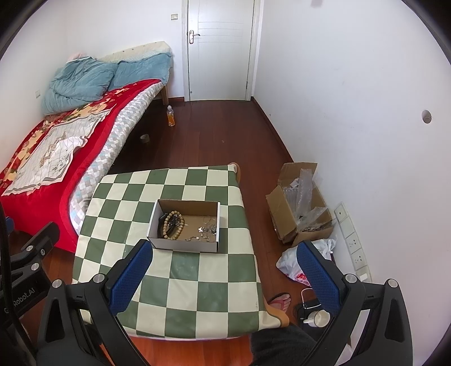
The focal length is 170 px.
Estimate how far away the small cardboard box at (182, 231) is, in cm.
46.3
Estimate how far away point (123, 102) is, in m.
1.033
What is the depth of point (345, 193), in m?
0.711
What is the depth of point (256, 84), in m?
2.002
